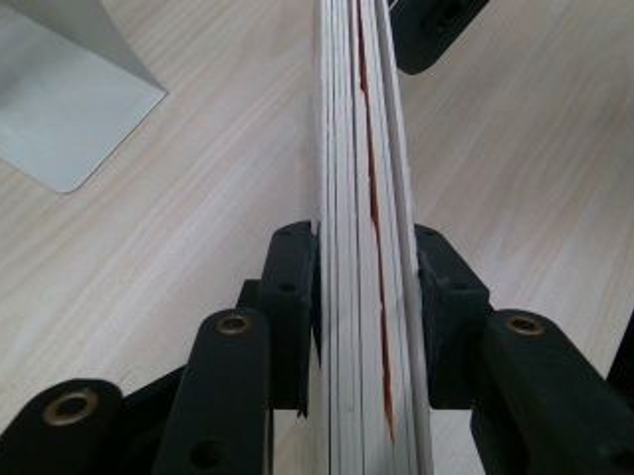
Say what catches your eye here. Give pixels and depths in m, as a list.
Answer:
- book (363, 149): 0.087 m

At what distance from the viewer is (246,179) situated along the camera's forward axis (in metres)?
0.234

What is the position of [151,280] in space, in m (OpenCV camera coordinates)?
(-0.081, 0.021, 0.210)

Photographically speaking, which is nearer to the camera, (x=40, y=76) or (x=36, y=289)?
(x=36, y=289)

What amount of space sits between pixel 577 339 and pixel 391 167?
0.580 feet

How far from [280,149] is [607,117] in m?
0.199

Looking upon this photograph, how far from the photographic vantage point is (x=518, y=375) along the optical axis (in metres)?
0.059

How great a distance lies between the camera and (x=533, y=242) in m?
0.226

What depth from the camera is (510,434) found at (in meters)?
0.061

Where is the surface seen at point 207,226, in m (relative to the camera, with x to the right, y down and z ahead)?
(-0.057, -0.006, 0.223)

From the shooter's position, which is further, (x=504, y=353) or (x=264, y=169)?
(x=264, y=169)

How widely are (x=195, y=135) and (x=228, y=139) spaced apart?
0.064 feet

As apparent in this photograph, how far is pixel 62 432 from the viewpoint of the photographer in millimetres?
53

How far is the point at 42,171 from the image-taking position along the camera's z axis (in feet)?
0.760

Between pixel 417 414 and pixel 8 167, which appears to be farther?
pixel 8 167

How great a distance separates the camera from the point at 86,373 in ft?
0.633

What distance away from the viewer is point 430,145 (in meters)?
0.247

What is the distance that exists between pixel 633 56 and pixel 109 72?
334 millimetres
